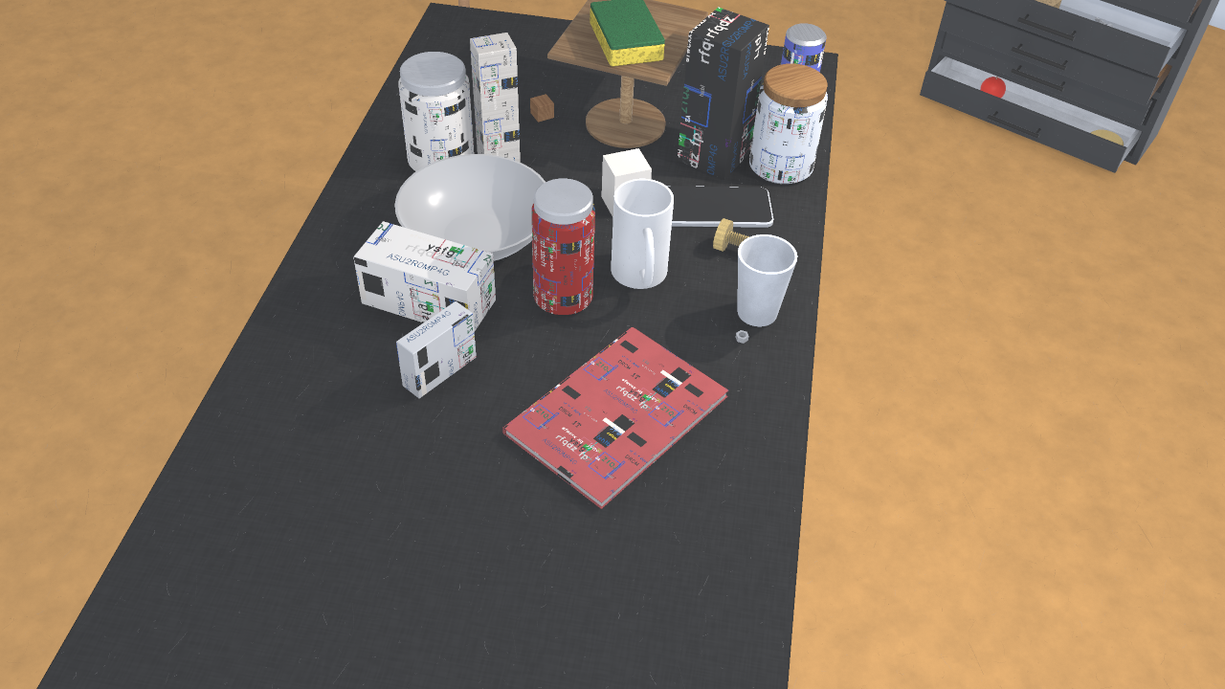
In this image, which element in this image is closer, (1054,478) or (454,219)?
(454,219)

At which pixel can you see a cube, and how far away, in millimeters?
(542, 107), 1540 millimeters

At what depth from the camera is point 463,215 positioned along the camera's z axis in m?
1.407

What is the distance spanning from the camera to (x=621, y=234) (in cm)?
128.5

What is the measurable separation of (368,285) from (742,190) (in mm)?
493

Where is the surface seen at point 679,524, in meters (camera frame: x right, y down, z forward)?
(0.065, 0.176, 1.104)

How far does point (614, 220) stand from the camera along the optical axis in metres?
1.286

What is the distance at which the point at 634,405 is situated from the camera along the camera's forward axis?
3.914 feet

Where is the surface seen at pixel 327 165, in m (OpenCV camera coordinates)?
(-0.678, -0.427, 2.693)

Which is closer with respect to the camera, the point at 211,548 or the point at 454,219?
the point at 211,548

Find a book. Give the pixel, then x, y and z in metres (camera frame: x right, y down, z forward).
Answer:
[615,415], at (0.004, 0.075, 1.182)

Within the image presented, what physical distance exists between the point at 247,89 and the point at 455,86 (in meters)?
1.728

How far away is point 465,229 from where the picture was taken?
138.9 centimetres

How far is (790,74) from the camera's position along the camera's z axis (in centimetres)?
141.4

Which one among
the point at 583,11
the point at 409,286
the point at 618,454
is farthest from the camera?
the point at 583,11

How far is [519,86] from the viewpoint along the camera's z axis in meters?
1.612

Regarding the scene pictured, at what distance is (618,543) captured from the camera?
108.7 centimetres

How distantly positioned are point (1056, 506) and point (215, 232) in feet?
6.020

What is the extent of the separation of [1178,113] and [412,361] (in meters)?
2.541
